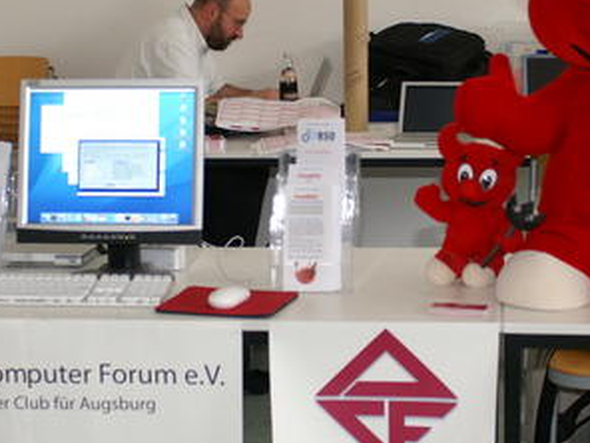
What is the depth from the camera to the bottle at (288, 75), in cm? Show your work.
Edge pixels: (286, 54), (289, 101)
True size across the view ≈ 19.7 cm
Size in pixels = sqrt((289 - 286)^2 + (101 - 54)^2) = 47 px
Focal length ≈ 1490 px
Distance = focal length * true size / size in pixels = 1490 * 19.7 / 47 = 624.5 cm
